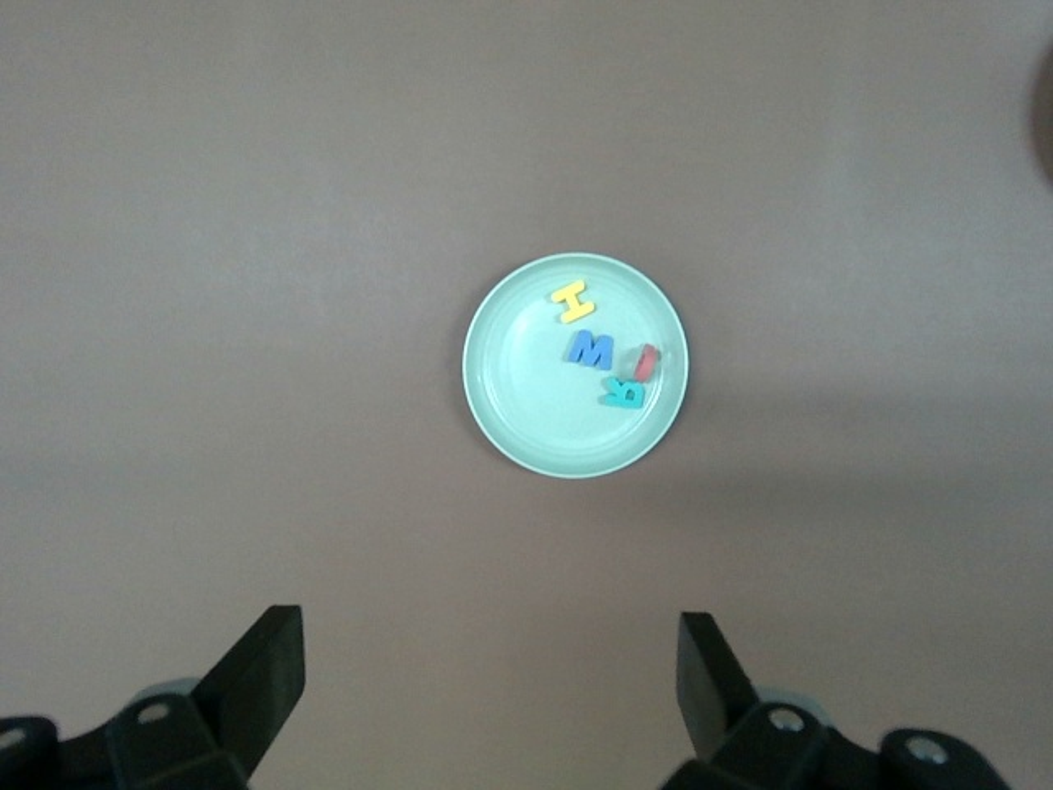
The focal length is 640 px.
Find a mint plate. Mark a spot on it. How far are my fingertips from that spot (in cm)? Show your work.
Where the fingertips would meet: at (491, 643), depth: about 16.4 cm
Mint plate: at (527, 413), depth: about 59.3 cm
Ahead = object depth - fingertip depth = 59.3 - 16.4 = 42.9 cm
Right of the fingertips: about 0.6 cm
Down from the fingertips: about -5.1 cm
Total distance = sqrt(ahead^2 + right^2 + down^2) = sqrt(42.9^2 + 0.6^2 + (-5.1)^2) = 43.2 cm
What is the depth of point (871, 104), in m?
0.56
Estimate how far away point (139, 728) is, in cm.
10.4
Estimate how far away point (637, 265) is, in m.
0.58
